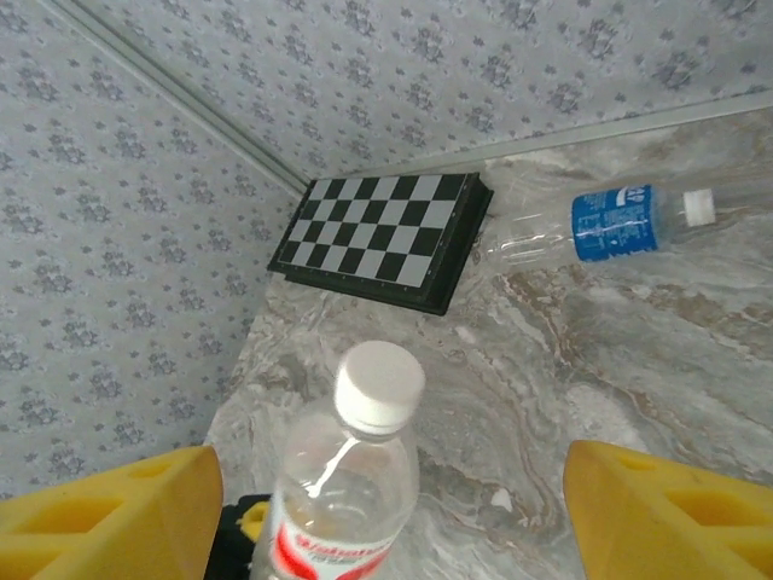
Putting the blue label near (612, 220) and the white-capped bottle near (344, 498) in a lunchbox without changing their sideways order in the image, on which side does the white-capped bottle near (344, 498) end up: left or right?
Left
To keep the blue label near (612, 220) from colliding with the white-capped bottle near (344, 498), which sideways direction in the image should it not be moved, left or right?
Left
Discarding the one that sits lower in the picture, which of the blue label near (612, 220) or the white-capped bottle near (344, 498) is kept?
The blue label
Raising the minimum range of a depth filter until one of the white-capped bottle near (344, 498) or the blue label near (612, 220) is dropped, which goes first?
The white-capped bottle
